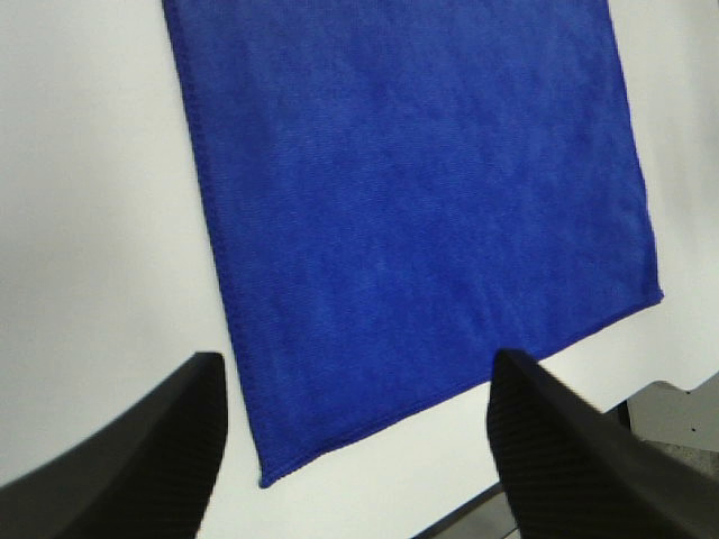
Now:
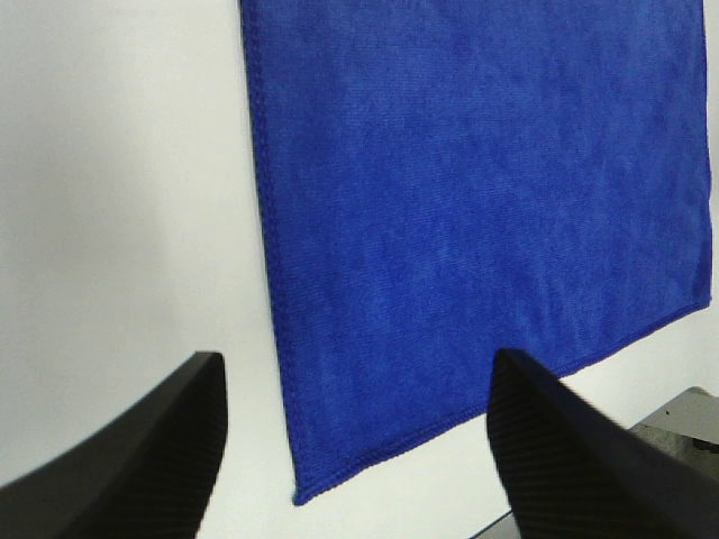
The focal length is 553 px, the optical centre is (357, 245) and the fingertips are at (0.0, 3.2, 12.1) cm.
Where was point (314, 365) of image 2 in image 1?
[268, 366]
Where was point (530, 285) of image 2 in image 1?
[469, 291]
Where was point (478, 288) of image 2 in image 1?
[417, 295]
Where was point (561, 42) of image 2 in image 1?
[472, 80]
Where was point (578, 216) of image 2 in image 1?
[509, 227]
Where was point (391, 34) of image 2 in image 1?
[313, 89]
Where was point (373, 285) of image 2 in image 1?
[317, 297]
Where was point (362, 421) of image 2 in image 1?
[317, 414]
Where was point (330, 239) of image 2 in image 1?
[274, 260]
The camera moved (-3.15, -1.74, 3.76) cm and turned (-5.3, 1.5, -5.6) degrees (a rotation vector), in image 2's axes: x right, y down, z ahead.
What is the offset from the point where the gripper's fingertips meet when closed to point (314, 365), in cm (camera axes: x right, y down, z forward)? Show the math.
Match in image 1: (268, 366)
Lens distortion: small
Without the rotation = (268, 366) rotated by (5.3, -1.5, 5.6) degrees = (246, 304)
Disparity in x = 246 − 314 = -68 px
Pixels from centre = 246 − 357 = -111 px
Depth = (focal length × move right − pixels from centre × move ahead) / disparity = (553 × (-3.15) − (-111) × 3.76) / (-68) = (-1741.95 − (-417.36)) / (-68) = -1324.59 / (-68) = 19.5 cm
Right of the camera = (x − centre x) × depth / focal length = (314 − 357) × 19.5 / 553 = -1.5 cm
Down from the camera = (y − centre y) × depth / focal length = (365 − 245) × 19.5 / 553 = 4.2 cm
Offset = (right, down, depth) − fingertips = (-1.5, 4.2, 19.5) − (0.0, 3.2, 12.1) = (-1.5, 1.0, 7.4) cm
If I closed now, would that point be between the fingertips? no
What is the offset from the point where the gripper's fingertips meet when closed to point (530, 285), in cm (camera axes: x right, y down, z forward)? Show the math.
Match in image 1: (469, 291)
Lens distortion: small
Without the rotation = (469, 291) rotated by (5.3, -1.5, 5.6) degrees = (451, 250)
Disparity in x = 451 − 530 = -79 px
Pixels from centre = 451 − 357 = 94 px
Depth = (focal length × move right − pixels from centre × move ahead) / disparity = (553 × (-3.15) − 94 × 3.76) / (-79) = (-1741.95 − 353.44) / (-79) = -2095.39 / (-79) = 26.5 cm
Right of the camera = (x − centre x) × depth / focal length = (530 − 357) × 26.5 / 553 = 8.3 cm
Down from the camera = (y − centre y) × depth / focal length = (285 − 245) × 26.5 / 553 = 1.9 cm
Offset = (right, down, depth) − fingertips = (8.3, 1.9, 26.5) − (0.0, 3.2, 12.1) = (8.3, -1.3, 14.4) cm
If I closed now, would that point be between the fingertips? no
